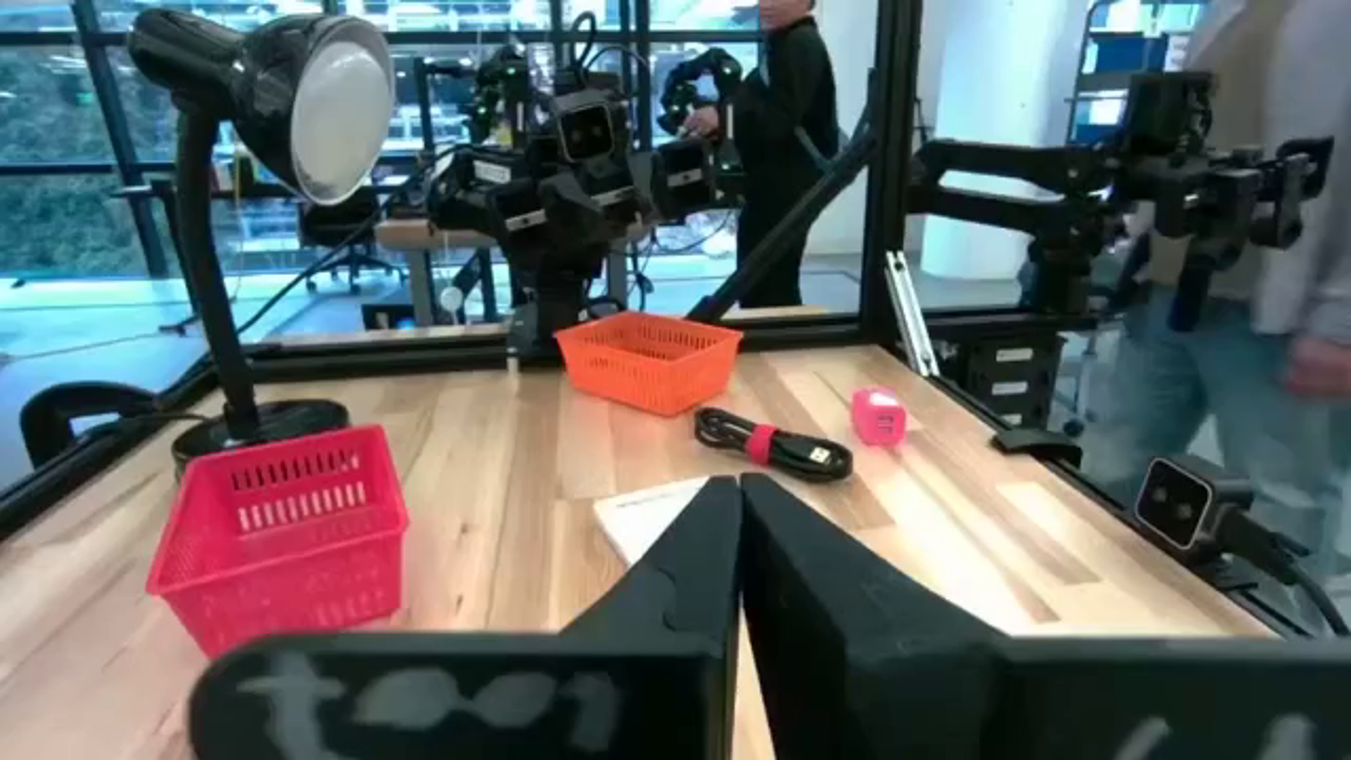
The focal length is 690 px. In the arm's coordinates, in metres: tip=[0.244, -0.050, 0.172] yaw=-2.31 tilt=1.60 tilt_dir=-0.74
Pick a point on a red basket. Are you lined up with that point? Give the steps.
Red basket: pixel (283, 530)
Going straight down, the gripper lands: below the image
Error right in the image ≈ -0.272 m
Error up in the image ≈ 0.291 m
Image right, in the arm's axes = (cos(yaw), sin(yaw)) = (cos(-2.31), sin(-2.31)) = (-0.674, -0.739)
Image up, in the arm's axes = (-sin(yaw), cos(yaw)) = (0.739, -0.674)
Move = error right × image right + error up × image up = -0.272 × (-0.674, -0.739) + 0.291 × (0.739, -0.674) = (0.398, 0.005) m
Goal = tip + move = (0.244, -0.050) + (0.398, 0.005) = (0.642, -0.045) m
Distance to move = √(0.398² + 0.005²) = 0.398 m
Lined up (within 0.02 m)? 0.398 ≥ 0.02, so no
